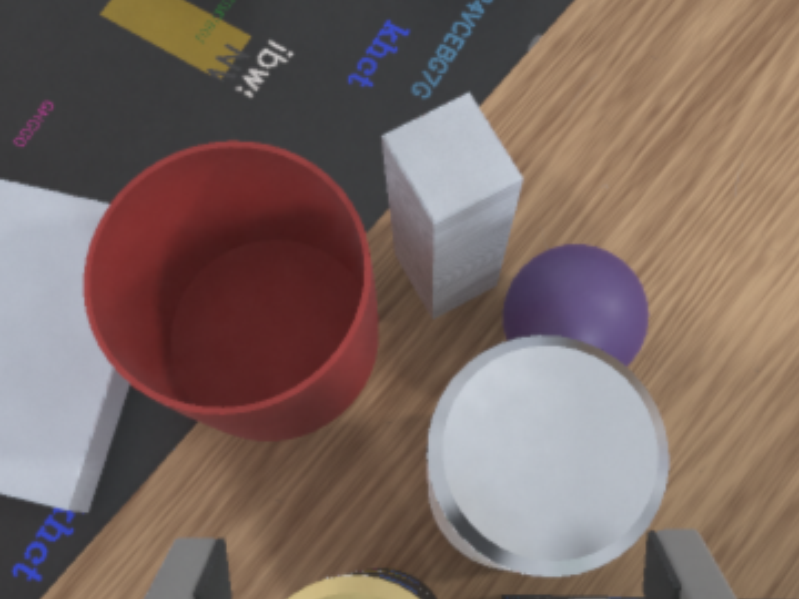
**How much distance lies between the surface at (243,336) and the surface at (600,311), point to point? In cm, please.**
15 centimeters.

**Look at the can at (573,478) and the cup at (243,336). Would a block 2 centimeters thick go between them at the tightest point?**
Yes.

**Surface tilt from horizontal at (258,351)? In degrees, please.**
0°.

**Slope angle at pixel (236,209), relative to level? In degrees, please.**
88°.

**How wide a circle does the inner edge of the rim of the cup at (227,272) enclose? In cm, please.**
9 centimeters.

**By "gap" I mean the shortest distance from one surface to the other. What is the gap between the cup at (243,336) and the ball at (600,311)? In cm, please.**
5 centimeters.

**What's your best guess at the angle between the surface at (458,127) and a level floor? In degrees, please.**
0°.

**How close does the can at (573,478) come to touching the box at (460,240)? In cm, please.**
4 centimeters.

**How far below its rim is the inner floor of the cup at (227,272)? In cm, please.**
8 centimeters.

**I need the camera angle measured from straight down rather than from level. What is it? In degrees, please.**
17°.

